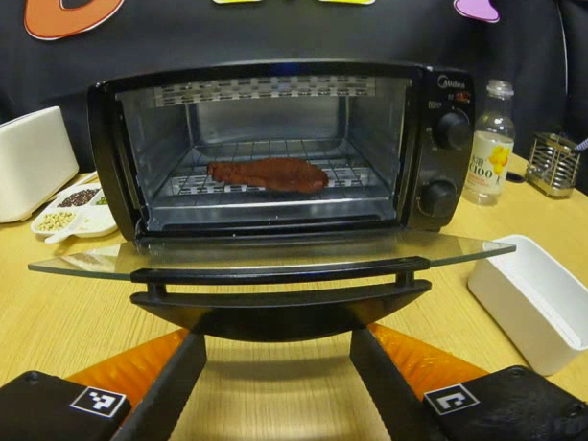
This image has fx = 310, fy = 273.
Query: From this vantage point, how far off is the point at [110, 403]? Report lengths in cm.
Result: 6.3 cm
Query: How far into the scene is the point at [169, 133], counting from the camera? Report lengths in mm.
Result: 337 mm
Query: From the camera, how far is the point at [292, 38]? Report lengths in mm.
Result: 488 mm
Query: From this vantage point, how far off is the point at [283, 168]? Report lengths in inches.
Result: 12.2 in
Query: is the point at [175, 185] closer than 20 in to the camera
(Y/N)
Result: Y
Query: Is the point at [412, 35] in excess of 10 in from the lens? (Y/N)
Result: Y
